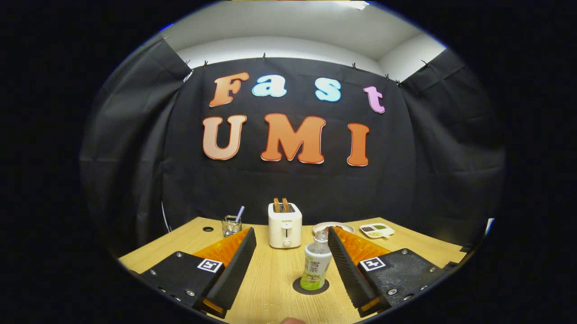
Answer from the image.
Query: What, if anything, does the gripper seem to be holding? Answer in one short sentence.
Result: The gripper does not appear to be holding anything, though a pump bottle stands between its fingers.
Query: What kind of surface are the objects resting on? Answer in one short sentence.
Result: They are resting on a light wood-coloured tabletop.
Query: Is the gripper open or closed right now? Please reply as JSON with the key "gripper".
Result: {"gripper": "open"}
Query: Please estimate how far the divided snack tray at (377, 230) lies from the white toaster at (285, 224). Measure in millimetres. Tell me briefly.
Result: Approximately 458 millimetres.
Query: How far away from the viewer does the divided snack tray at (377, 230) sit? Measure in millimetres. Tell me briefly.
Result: The depth is 553 millimetres.
